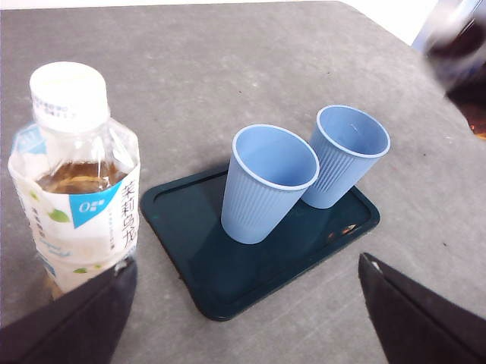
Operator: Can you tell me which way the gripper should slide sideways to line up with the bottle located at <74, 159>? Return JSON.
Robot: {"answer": "left"}
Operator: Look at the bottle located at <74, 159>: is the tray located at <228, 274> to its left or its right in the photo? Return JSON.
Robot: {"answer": "right"}
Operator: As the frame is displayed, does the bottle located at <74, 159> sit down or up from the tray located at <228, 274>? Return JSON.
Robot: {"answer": "up"}
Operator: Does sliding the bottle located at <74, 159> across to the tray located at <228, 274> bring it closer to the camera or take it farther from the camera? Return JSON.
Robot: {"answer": "farther"}
